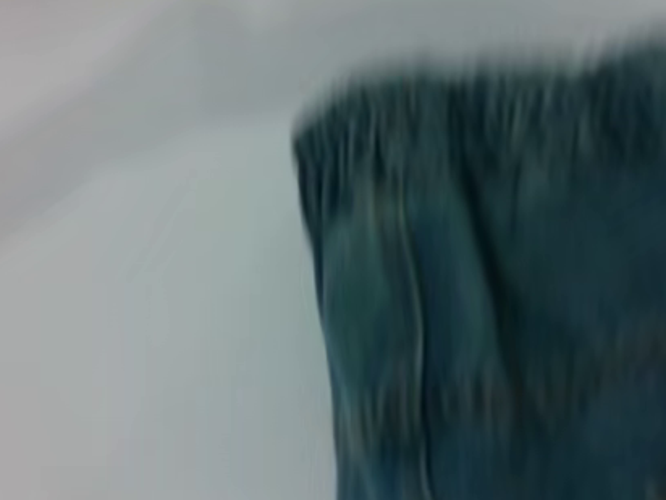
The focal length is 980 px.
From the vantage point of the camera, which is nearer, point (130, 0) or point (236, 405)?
point (236, 405)

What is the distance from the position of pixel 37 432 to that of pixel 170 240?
3.55 inches

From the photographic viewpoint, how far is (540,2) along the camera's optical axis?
1.365 ft

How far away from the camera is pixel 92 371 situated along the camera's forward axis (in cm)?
38.7

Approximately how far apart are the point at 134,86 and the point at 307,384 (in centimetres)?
18.6

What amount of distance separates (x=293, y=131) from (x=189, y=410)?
0.405 ft

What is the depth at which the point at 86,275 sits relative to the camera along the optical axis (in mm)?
414

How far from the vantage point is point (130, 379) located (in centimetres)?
38.0

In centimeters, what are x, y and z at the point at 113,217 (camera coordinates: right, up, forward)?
(-9.2, 1.4, 42.7)

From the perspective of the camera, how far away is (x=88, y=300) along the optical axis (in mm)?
407

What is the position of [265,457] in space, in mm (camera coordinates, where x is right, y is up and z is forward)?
(-23, -72, 343)

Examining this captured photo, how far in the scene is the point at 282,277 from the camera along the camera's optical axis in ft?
1.257

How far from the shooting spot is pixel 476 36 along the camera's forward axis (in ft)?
1.370

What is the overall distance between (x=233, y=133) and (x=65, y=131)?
85 millimetres

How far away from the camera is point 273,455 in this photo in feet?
1.125

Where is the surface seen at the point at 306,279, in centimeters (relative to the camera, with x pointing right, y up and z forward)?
(-1.0, -1.1, 37.9)

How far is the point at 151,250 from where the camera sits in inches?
16.18

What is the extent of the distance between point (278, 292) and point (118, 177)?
0.104 metres

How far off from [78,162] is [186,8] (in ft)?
0.309
